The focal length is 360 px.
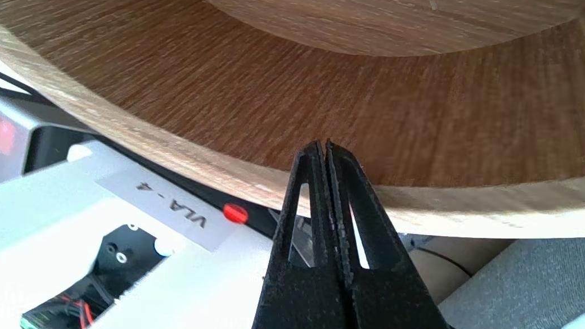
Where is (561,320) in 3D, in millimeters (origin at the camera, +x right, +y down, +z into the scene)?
(365, 212, 493)

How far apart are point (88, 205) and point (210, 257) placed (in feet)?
0.291

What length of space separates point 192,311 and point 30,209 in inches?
4.56

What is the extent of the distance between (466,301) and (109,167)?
0.782 meters

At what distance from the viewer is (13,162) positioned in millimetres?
304

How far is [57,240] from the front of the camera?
21.5cm

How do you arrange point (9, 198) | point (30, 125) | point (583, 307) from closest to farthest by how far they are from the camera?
point (9, 198), point (30, 125), point (583, 307)

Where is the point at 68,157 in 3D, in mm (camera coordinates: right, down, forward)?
(-187, -6, 296)

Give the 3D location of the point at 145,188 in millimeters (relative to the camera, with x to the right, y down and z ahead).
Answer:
(-116, 19, 283)

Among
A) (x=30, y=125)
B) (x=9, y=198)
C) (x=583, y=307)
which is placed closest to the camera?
(x=9, y=198)

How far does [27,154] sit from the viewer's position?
29.9 centimetres

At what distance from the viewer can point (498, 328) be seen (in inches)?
24.56

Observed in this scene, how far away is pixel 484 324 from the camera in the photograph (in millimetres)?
674

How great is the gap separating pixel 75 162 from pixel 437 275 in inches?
34.15

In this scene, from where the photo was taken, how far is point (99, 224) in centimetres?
25.0

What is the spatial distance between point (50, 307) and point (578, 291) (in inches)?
24.46

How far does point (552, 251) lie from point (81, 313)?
25.92 inches

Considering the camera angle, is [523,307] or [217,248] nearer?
[217,248]

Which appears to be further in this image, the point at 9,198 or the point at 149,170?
the point at 149,170

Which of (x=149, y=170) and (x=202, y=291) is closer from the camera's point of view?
(x=202, y=291)

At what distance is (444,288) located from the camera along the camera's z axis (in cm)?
90.5

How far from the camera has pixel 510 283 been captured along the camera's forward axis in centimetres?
65.3

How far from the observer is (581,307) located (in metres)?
0.467
